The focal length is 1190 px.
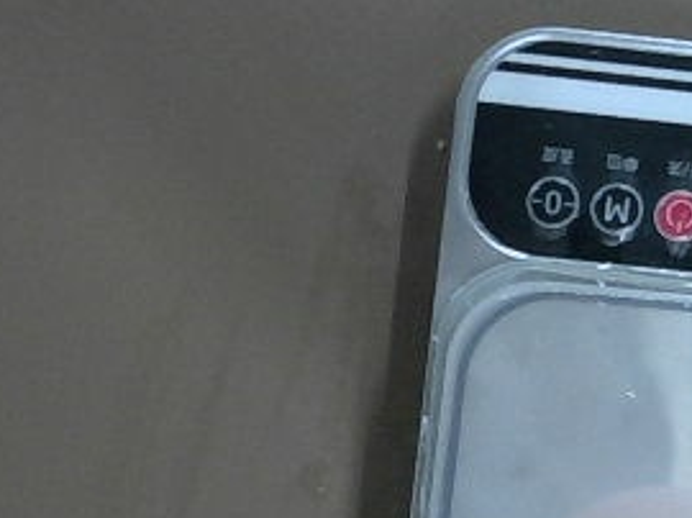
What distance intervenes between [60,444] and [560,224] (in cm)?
13.2

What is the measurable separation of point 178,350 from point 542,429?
0.300 feet

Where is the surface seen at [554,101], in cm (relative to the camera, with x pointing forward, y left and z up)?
(25.9, -4.6, 3.5)

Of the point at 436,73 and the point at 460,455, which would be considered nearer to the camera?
the point at 460,455

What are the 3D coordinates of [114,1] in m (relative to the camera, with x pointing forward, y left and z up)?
(0.279, 0.053, 0.060)

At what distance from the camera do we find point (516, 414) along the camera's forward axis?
0.253 metres

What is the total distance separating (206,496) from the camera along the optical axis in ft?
0.973

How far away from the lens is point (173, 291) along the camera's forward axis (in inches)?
11.37

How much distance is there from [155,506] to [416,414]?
68 mm

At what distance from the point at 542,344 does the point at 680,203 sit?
4.6cm

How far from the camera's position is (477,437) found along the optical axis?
0.833 feet

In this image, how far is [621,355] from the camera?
25.1cm

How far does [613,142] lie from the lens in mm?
260

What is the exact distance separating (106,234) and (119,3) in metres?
0.054

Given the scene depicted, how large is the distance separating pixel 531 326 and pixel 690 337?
1.35 inches

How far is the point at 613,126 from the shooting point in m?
0.259

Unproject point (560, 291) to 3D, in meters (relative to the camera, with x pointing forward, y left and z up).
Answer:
(0.250, -0.045, -0.007)

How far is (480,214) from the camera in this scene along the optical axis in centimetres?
26.3

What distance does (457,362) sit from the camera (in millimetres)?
253

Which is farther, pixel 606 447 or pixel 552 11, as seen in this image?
pixel 552 11

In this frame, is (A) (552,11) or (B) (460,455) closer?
(B) (460,455)
